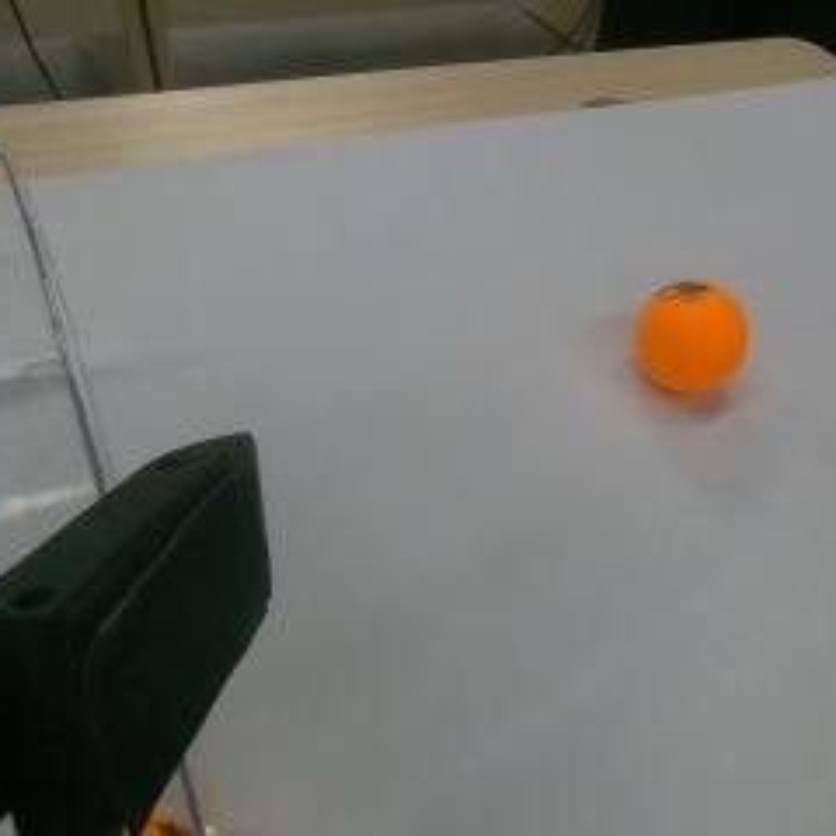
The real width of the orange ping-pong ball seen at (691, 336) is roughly 3.8 centimetres.
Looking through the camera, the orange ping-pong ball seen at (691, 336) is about 25.4 centimetres away.
